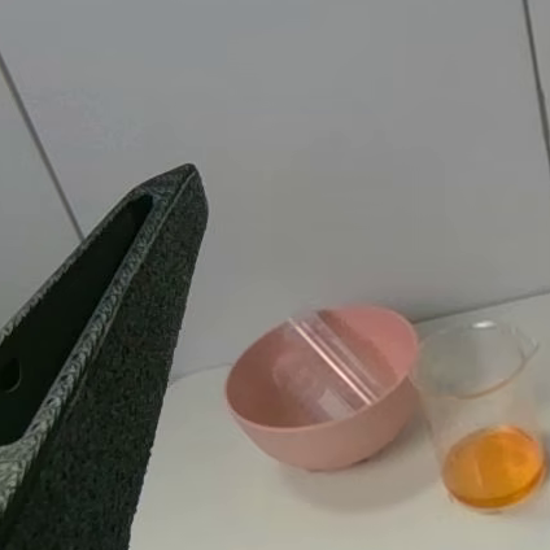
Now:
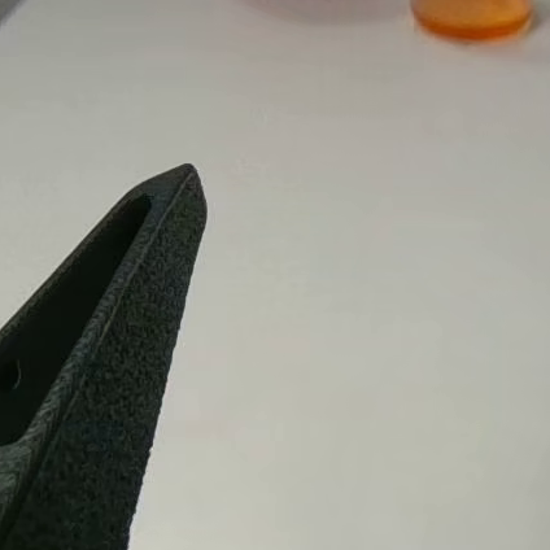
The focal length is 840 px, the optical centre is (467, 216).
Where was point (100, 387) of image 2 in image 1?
on the gripper
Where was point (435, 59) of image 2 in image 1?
[475, 533]
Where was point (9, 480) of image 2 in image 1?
on the gripper
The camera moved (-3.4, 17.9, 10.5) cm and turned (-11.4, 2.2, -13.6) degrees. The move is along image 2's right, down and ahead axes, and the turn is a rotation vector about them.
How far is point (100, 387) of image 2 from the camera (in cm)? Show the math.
Same point in image 1: it moves with the camera, so can't triangulate
Estimated depth ≈ 8.6 cm
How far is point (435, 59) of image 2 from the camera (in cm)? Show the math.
Same point in image 1: (475, 533)
Lens distortion: small
With the camera's turn undone = (475, 533) rotated by (11.4, -2.2, 13.6) degrees = (391, 345)
Parallax in y = 345 − 59 = 286 px
Pixels from centre = 345 − 216 = 129 px
Depth = (focal length × move down − pixels from centre × move ahead) ÷ parallax = (840 × 17.9 − 129 × 10.5) ÷ 286 = (15036 − 1354.5) ÷ 286 = 13681.5 ÷ 286 = 47.8 cm
